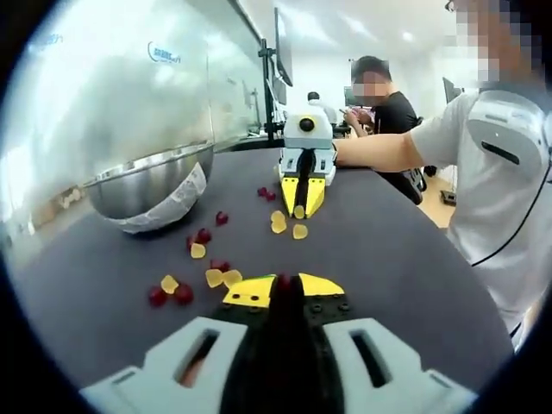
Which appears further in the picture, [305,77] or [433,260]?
[305,77]

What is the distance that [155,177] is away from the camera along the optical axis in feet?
0.449

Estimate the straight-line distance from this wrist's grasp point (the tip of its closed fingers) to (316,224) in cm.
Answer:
9.3

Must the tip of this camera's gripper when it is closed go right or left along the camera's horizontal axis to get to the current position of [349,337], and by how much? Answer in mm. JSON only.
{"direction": "right", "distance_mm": 28}

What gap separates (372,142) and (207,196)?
0.361 metres

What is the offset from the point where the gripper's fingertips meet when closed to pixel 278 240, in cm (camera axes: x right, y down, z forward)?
(-0.1, -1.1, 5.7)

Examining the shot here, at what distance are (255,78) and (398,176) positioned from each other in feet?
6.706

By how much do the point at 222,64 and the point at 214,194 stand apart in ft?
4.349

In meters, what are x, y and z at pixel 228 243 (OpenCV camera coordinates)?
(-0.055, 0.044, 0.180)

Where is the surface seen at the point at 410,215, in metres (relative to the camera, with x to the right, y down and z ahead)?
(0.172, 0.019, 0.198)

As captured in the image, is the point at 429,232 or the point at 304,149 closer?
the point at 429,232

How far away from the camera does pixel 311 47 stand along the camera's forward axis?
257.6cm

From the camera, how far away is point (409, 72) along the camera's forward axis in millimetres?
2323

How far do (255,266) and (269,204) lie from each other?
0.123 metres

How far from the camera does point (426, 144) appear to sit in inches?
11.09

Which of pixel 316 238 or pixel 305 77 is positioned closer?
pixel 316 238

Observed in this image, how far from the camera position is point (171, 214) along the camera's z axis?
6.82 inches

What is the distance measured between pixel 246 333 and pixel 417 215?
0.799 ft

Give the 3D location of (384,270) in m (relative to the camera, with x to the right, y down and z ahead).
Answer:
(0.085, 0.057, 0.126)

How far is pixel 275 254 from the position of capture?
0.161 meters

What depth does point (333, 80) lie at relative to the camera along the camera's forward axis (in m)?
2.881

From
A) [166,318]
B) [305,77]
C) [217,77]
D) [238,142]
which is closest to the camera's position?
[166,318]

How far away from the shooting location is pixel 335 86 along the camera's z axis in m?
2.929

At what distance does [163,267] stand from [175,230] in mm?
72

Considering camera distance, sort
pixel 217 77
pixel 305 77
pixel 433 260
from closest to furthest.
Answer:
pixel 433 260 < pixel 217 77 < pixel 305 77

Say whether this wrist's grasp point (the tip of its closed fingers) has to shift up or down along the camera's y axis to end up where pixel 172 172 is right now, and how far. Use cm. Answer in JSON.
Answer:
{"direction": "up", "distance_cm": 7.7}

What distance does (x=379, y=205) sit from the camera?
230 mm
